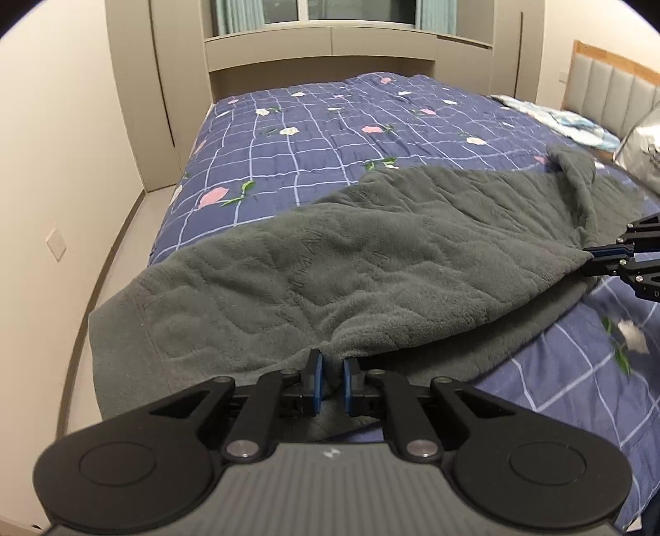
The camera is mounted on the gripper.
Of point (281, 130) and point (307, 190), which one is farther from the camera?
point (281, 130)

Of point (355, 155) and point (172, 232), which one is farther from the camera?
point (355, 155)

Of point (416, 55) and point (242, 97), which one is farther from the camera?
point (416, 55)

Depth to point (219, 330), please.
17.2 cm or so.

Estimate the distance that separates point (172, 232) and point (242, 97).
It's about 95.2 cm.

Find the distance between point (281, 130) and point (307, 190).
My estimate is 31.3 cm.

